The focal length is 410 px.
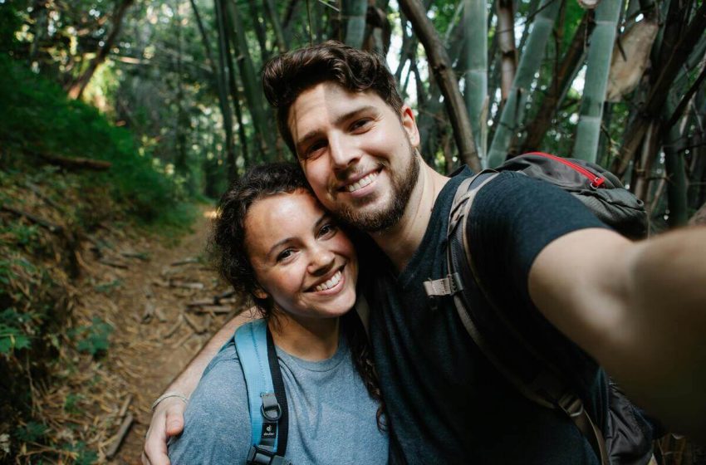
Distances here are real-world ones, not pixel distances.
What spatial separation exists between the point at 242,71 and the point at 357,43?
102 centimetres

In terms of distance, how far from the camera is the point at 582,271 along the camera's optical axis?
2.02ft

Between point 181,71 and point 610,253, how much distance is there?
35.4 ft

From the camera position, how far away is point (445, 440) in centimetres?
123

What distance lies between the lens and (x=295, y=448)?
1277 millimetres

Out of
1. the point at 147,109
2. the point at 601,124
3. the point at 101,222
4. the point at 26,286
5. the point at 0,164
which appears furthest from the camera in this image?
the point at 147,109

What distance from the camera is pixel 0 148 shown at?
14.3 feet

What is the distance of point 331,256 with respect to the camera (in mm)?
1434

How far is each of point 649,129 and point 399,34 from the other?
614cm

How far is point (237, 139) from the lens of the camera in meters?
11.9

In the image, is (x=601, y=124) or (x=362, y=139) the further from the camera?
(x=601, y=124)

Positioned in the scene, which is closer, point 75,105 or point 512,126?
point 512,126

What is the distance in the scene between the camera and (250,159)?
178 inches

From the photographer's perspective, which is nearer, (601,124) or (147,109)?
(601,124)

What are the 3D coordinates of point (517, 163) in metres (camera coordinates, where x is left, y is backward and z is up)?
(-0.44, -1.11, 0.18)

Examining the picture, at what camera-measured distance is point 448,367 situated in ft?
3.88

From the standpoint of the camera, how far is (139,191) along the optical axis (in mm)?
6617

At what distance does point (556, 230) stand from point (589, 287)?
123 mm

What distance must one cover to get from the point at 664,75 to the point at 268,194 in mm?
1778

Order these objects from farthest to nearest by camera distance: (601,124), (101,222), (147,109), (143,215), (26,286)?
1. (147,109)
2. (143,215)
3. (101,222)
4. (26,286)
5. (601,124)

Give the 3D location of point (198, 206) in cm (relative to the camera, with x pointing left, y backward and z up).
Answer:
(410, -1101, 70)

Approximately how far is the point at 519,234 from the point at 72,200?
5.40m

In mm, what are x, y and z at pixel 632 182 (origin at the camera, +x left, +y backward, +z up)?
(-1483, -2193, 267)
